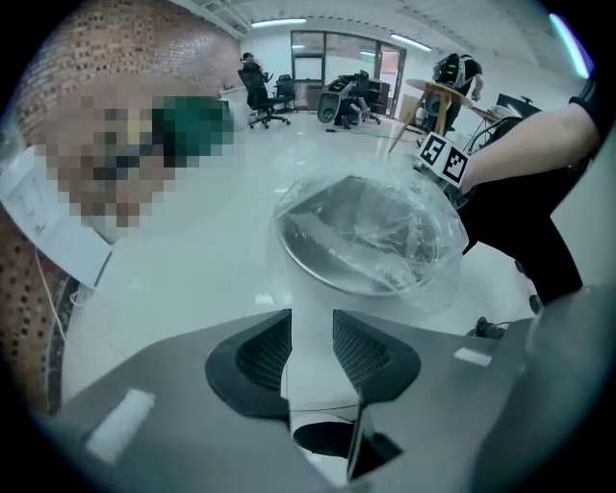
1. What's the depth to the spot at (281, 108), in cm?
330.4 cm.
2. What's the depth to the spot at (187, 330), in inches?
12.9 in.
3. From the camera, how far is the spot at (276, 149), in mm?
1201 mm.
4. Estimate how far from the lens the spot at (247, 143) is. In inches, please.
54.8 in.
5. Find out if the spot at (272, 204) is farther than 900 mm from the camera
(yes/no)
No.
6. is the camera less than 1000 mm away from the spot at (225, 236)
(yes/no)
Yes.
